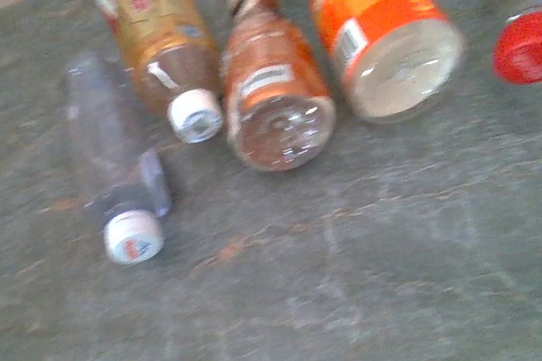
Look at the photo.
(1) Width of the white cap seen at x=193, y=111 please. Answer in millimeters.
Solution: About 32 millimeters across.
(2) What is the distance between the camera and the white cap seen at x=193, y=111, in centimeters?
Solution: It's 24.9 centimeters away.
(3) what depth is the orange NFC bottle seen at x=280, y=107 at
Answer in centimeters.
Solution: I'd estimate 20.6 centimeters.
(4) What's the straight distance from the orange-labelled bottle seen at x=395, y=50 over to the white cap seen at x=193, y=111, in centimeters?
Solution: It comes to 11.7 centimeters.
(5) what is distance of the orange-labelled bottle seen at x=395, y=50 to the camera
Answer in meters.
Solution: Roughly 0.197 meters.
